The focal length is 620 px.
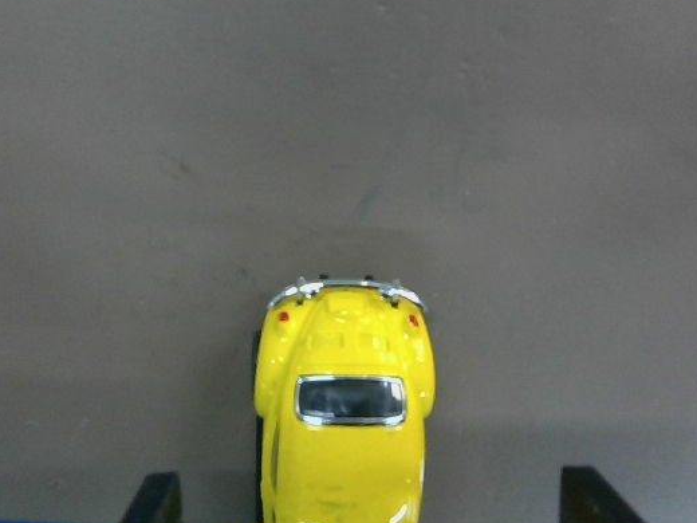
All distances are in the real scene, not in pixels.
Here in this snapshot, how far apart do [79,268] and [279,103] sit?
0.070 metres

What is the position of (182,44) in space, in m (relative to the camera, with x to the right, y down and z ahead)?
(-0.042, -0.054, 0.153)

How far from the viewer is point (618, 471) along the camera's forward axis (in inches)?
7.55

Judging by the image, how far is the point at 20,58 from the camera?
0.152 meters

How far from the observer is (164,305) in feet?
0.558

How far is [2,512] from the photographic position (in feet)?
0.601

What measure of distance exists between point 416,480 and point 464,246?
0.064 meters

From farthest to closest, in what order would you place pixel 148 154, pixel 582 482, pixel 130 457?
pixel 130 457, pixel 148 154, pixel 582 482

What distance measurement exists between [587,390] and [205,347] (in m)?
0.112

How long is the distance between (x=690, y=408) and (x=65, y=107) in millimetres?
196

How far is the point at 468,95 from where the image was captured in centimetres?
16.1

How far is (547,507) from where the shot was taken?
0.194 m

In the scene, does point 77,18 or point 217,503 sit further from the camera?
point 217,503

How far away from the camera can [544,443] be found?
0.188 m

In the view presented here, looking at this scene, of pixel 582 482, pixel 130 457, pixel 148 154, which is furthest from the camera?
pixel 130 457

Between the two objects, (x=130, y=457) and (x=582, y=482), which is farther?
(x=130, y=457)

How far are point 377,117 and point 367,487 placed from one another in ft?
0.297

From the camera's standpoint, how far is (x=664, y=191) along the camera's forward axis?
0.560 feet

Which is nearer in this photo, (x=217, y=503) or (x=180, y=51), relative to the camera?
(x=180, y=51)

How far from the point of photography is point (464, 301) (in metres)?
0.175

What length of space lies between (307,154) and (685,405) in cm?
13.4

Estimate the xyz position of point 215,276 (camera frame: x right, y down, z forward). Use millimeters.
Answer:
(-37, 4, 169)

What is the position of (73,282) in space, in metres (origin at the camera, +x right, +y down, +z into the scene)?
(-0.075, 0.006, 0.167)
